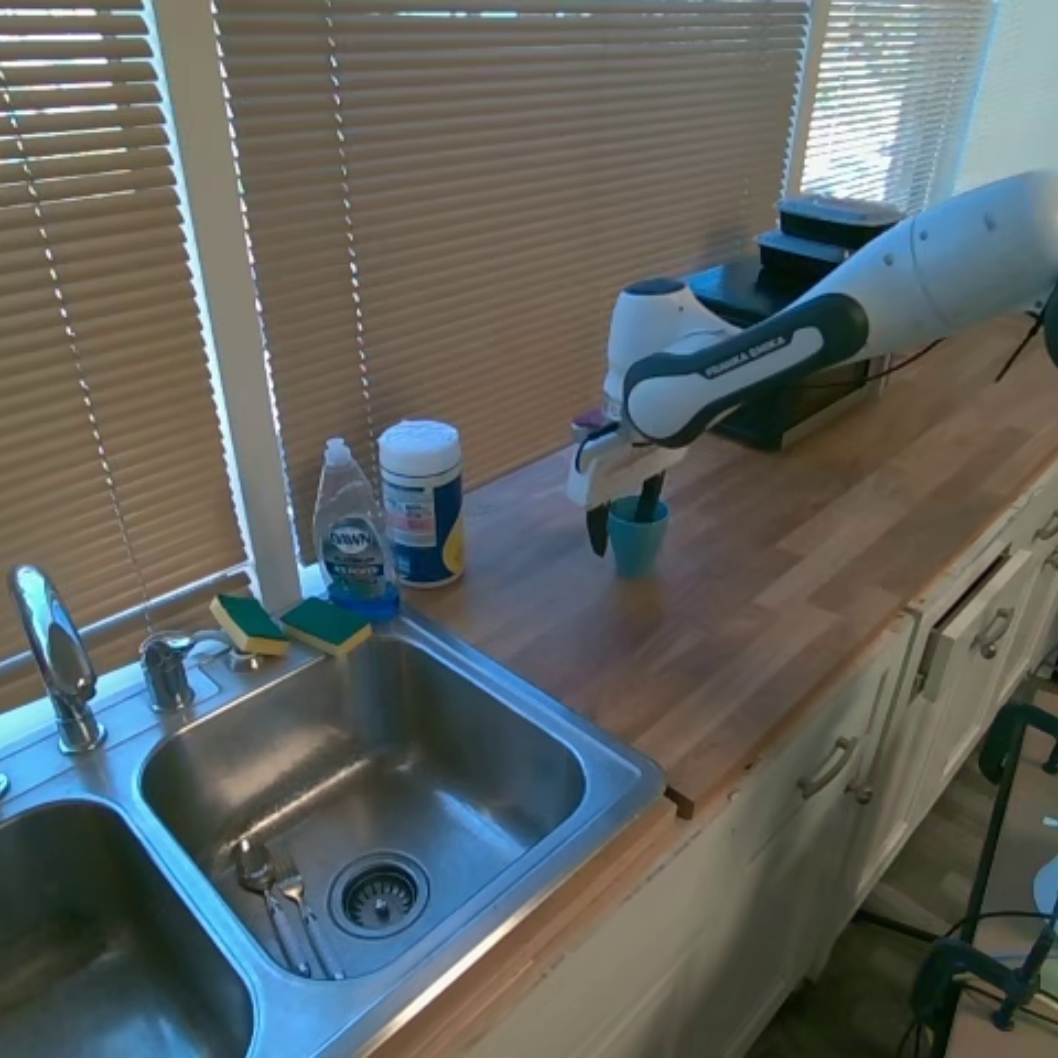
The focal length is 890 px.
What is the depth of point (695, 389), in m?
0.858
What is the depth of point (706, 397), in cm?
85.7
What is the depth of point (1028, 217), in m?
0.675
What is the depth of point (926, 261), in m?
0.727
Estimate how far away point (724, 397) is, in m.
0.846
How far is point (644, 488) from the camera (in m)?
1.163
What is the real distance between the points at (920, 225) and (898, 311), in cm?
7.0
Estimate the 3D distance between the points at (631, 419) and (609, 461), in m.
0.132
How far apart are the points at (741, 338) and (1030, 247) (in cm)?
23.2
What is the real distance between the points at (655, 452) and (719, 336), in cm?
20.3
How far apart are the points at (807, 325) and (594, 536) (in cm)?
43.0
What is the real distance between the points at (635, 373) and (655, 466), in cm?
23.9
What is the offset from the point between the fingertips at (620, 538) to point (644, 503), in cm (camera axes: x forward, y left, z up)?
-0.1, -3.2, 4.7
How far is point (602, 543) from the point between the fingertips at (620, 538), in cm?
5.7
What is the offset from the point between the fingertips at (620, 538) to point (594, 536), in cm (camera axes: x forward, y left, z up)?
-4.1, 4.0, 0.3
